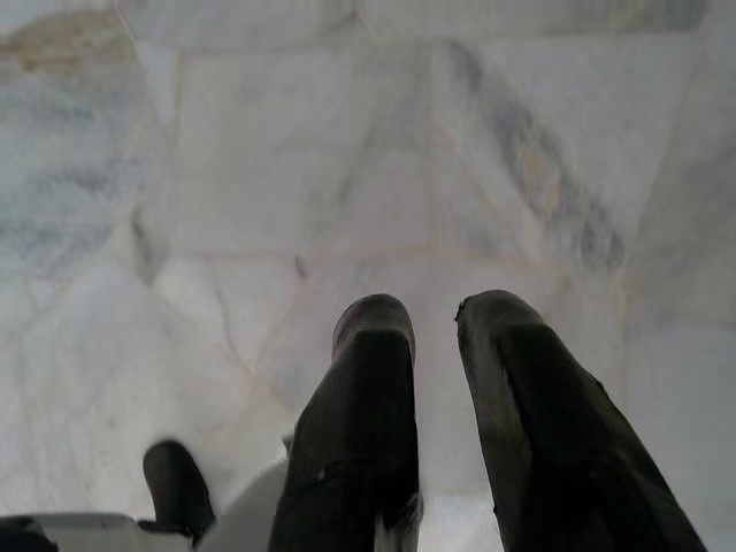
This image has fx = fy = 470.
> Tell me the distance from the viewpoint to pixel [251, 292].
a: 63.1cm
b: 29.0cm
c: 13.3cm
a: 63.1cm
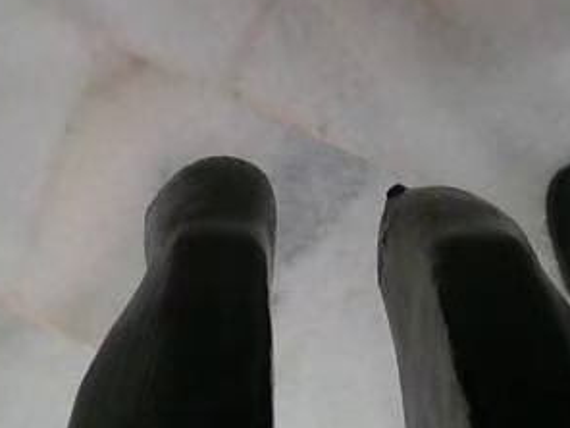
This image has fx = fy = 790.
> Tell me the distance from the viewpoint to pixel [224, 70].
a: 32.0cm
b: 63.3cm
b: 63.3cm
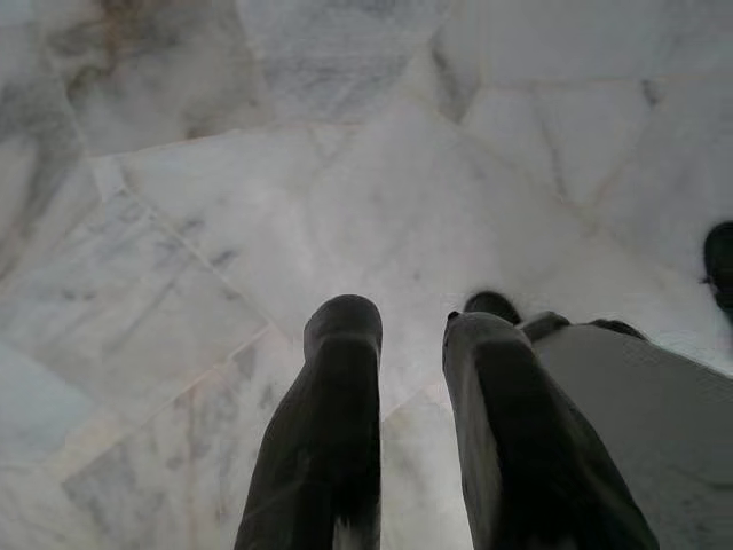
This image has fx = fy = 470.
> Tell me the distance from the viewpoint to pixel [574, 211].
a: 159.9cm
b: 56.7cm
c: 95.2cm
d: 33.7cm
b: 56.7cm
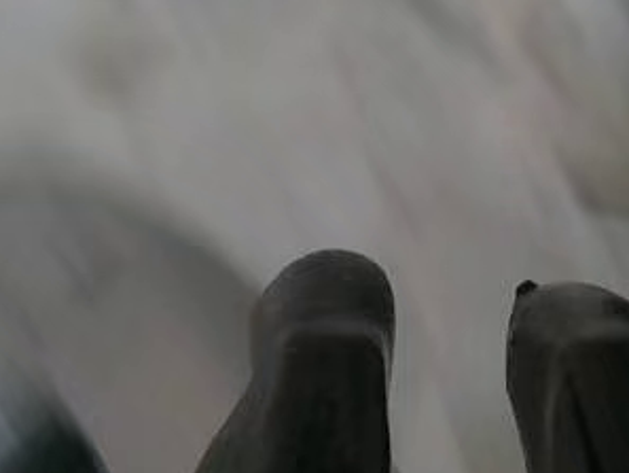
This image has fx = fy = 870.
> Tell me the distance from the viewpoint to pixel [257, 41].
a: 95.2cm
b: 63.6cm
a: 95.2cm
